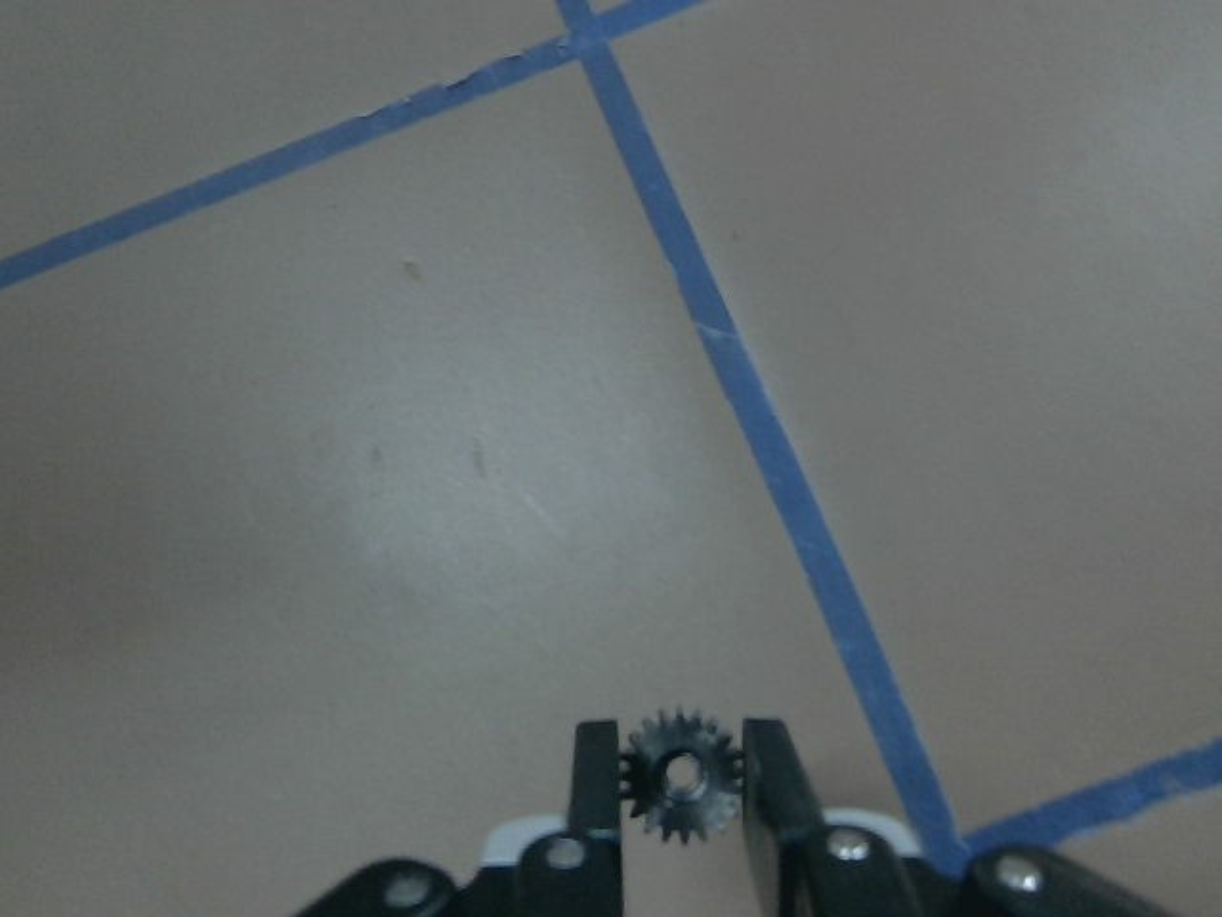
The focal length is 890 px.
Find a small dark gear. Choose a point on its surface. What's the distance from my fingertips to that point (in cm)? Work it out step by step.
Where the fingertips would meet: at (680, 778), depth: about 16.0 cm
Small dark gear: at (680, 763), depth: about 14.9 cm
Forward = object depth - fingertip depth = 14.9 - 16.0 = -1.1 cm
Right of the fingertips: about -0.1 cm
Down from the fingertips: about -0.7 cm
Straight-line distance = sqrt(forward^2 + right^2 + down^2) = sqrt((-1.1)^2 + (-0.1)^2 + (-0.7)^2) = 1.3 cm
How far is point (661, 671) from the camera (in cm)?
22.2
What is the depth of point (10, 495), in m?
0.257
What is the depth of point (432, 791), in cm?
22.2
